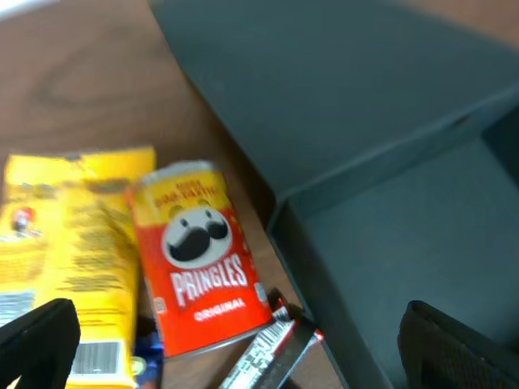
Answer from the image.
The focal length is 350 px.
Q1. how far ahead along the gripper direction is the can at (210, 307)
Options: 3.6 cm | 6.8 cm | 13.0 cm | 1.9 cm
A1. 6.8 cm

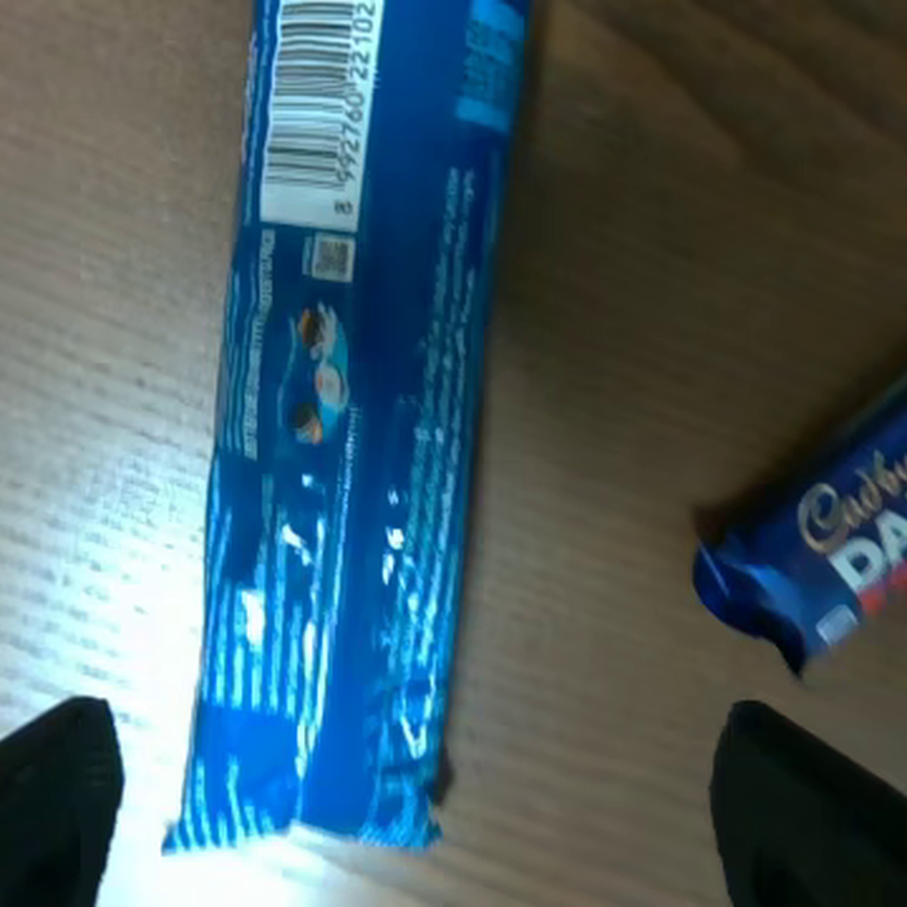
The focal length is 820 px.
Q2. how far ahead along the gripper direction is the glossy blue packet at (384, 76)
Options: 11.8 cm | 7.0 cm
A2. 7.0 cm

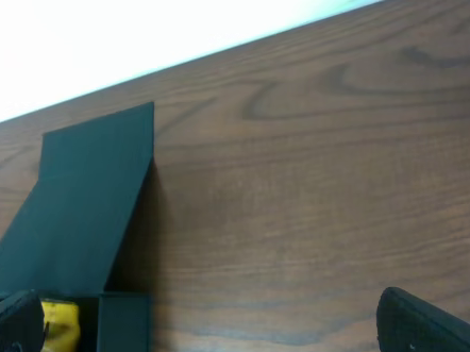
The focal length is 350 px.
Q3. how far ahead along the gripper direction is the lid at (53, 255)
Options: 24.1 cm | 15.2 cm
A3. 24.1 cm

